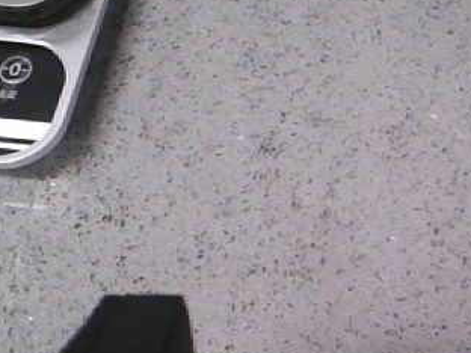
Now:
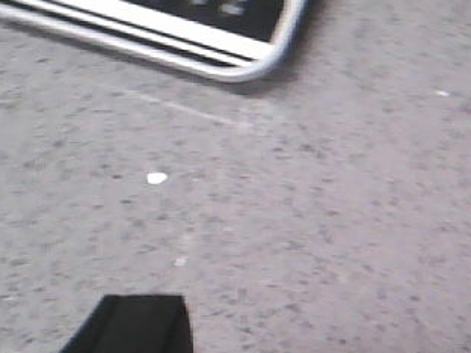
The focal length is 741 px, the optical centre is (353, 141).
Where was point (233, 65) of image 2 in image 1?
[15, 150]
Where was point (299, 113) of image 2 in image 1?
[97, 185]
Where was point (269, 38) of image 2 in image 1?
[51, 116]
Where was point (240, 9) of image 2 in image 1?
[17, 92]
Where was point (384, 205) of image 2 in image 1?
[191, 260]
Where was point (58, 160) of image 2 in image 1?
out of view
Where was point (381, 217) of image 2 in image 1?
[189, 272]
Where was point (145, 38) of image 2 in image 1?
out of view
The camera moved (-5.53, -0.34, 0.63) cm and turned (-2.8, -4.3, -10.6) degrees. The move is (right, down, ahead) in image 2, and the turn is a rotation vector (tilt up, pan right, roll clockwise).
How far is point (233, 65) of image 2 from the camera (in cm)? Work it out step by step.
In image 1: (15, 150)
Lens distortion: small
With the camera's turn undone = (15, 150) rotated by (2.8, 4.3, 10.6) degrees = (86, 59)
Disparity in x = 86 − 233 = -147 px
Pixels from centre = 86 − 353 = -267 px
Depth = (focal length × move right − pixels from centre × move ahead) ÷ disparity = (741 × (-5.53) − (-267) × 0.63) ÷ (-147) = (-4097.73 − (-168.21)) ÷ (-147) = -3929.52 ÷ (-147) = 26.7 cm
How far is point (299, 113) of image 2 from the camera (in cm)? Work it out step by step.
In image 1: (97, 185)
Lens distortion: small
With the camera's turn undone = (97, 185) rotated by (2.8, 4.3, 10.6) degrees = (157, 107)
Disparity in x = 157 − 299 = -142 px
Pixels from centre = 157 − 353 = -196 px
Depth = (focal length × move right − pixels from centre × move ahead) ÷ disparity = (741 × (-5.53) − (-196) × 0.63) ÷ (-142) = (-4097.73 − (-123.48)) ÷ (-142) = -3974.25 ÷ (-142) = 28.0 cm
